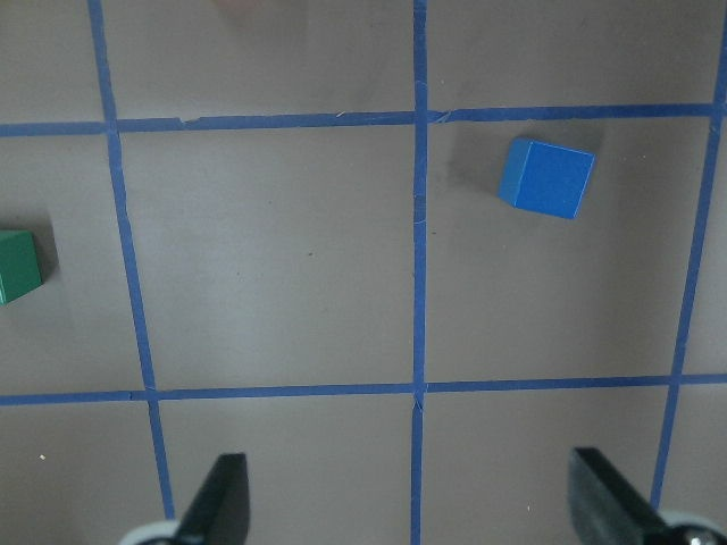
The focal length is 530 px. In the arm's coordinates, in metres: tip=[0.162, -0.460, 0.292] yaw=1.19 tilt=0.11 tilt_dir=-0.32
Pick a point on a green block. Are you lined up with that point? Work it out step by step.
Green block: pixel (18, 261)
Where the gripper would land: (377, 263)
Gap right in the image ~ -0.289 m
Gap up in the image ~ 0.015 m
Image right, in the arm's axes = (cos(yaw), sin(yaw)) = (cos(1.19), sin(1.19)) = (0.372, 0.928)
Image up, in the arm's axes = (-sin(yaw), cos(yaw)) = (-0.928, 0.372)
Move = gap right * image right + gap up * image up = -0.289 * (0.372, 0.928) + 0.015 * (-0.928, 0.372) = (-0.121, -0.263) m
Target = tip + move = (0.162, -0.460) + (-0.121, -0.263) = (0.041, -0.723) m
Distance to move = sqrt((-0.121)**2 + (-0.263)**2) = 0.289 m
Lined up (within 0.02 m)? 0.289 >= 0.02, so no
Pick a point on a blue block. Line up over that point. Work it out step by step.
Blue block: pixel (546, 175)
Where the gripper would land: (377, 263)
Gap right in the image ~ 0.123 m
Gap up in the image ~ 0.073 m
Image right, in the arm's axes = (cos(yaw), sin(yaw)) = (cos(1.19), sin(1.19)) = (0.372, 0.928)
Image up, in the arm's axes = (-sin(yaw), cos(yaw)) = (-0.928, 0.372)
Move = gap right * image right + gap up * image up = 0.123 * (0.372, 0.928) + 0.073 * (-0.928, 0.372) = (-0.022, 0.141) m
Target = tip + move = (0.162, -0.460) + (-0.022, 0.141) = (0.140, -0.319) m
Distance to move = sqrt((-0.022)**2 + 0.141**2) = 0.143 m
Lined up before moving (within 0.02 m)? 0.143 >= 0.02, so no
